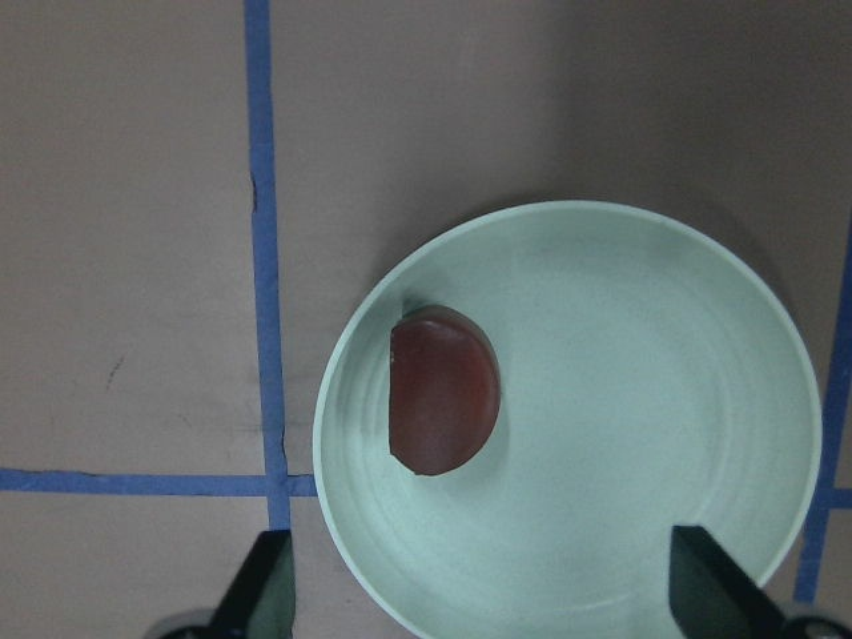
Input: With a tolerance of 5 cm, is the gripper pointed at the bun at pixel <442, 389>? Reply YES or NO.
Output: YES
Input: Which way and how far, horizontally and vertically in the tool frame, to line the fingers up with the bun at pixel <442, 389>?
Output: 0.3 in to the left; 1.0 in up
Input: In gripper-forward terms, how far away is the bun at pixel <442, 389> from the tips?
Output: 2.7 in
